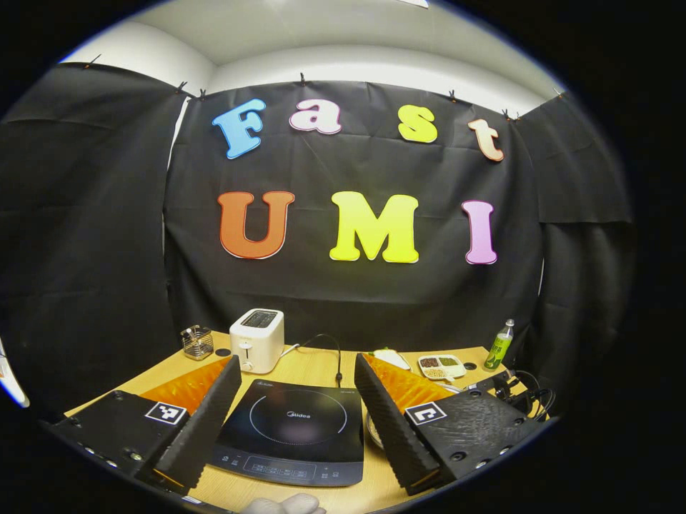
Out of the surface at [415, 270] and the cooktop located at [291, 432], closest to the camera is the cooktop located at [291, 432].
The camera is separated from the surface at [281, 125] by 30.9 inches.
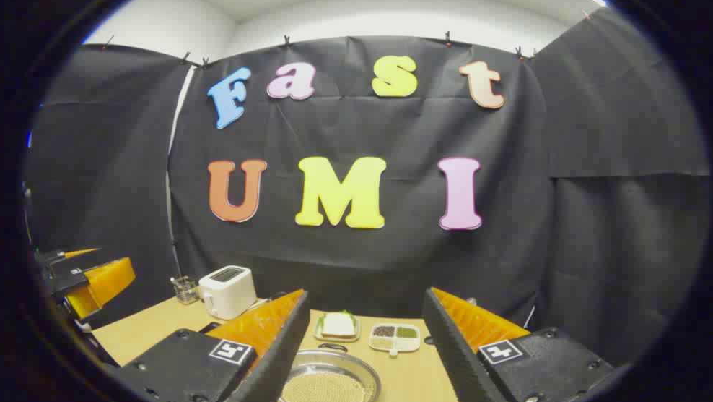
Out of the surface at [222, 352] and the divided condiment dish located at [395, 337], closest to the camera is the surface at [222, 352].
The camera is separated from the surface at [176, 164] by 40.2 inches.
